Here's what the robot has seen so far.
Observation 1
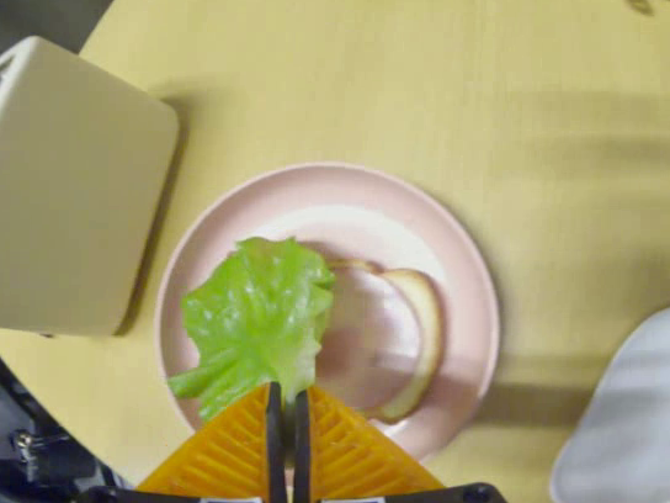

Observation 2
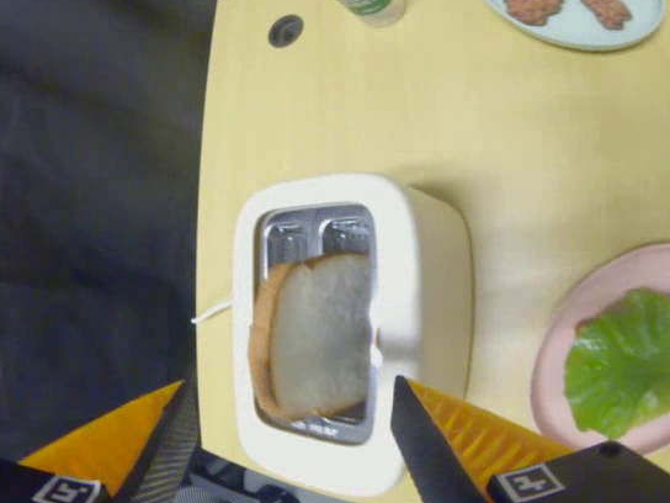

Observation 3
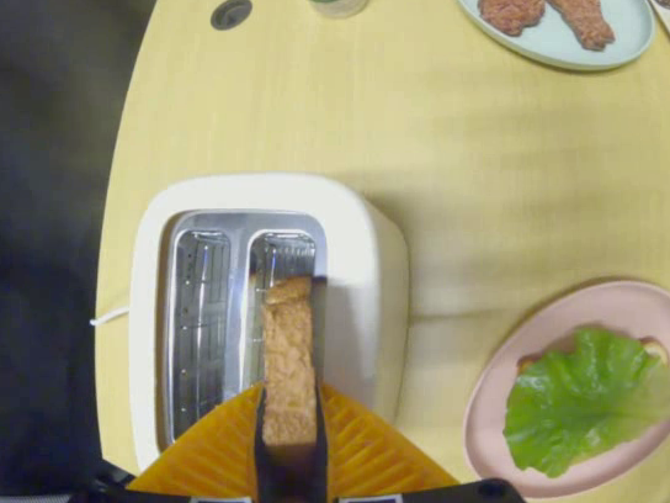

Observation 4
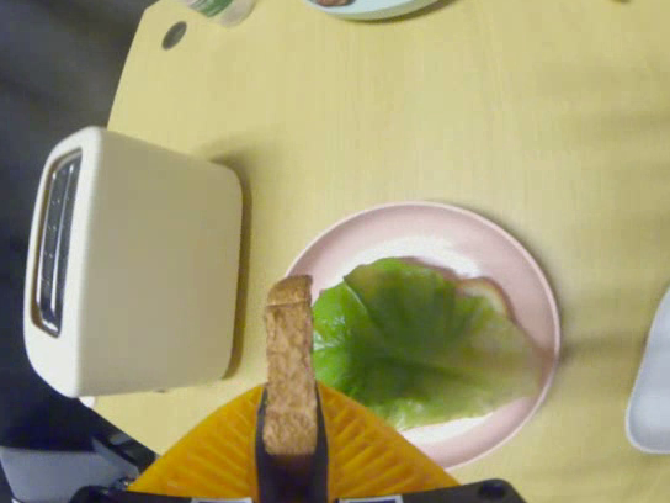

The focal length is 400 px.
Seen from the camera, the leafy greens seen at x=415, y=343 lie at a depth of 10 inches.
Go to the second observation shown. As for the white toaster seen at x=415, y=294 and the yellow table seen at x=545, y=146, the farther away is the yellow table.
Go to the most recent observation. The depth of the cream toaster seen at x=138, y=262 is 11 inches.
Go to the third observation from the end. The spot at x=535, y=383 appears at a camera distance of 11 inches.
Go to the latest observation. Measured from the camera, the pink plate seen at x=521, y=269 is 9 inches away.
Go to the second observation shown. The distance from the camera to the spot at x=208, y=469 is 28 inches.
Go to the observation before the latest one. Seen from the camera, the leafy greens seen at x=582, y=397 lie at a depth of 10 inches.
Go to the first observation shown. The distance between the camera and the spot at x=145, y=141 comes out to 11 inches.
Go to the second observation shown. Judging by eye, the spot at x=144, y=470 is 3 inches from the camera.
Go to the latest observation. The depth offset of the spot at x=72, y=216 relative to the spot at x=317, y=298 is -3 inches.
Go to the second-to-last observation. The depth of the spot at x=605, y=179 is 11 inches.
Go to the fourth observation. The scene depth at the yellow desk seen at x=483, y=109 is 11 inches.
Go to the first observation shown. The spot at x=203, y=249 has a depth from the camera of 10 inches.
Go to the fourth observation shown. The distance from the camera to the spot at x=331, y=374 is 11 inches.
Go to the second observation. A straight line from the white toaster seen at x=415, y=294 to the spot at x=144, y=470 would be 6 inches long.
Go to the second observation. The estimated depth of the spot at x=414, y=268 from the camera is 8 inches.
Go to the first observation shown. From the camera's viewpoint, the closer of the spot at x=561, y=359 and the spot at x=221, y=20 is the spot at x=561, y=359.
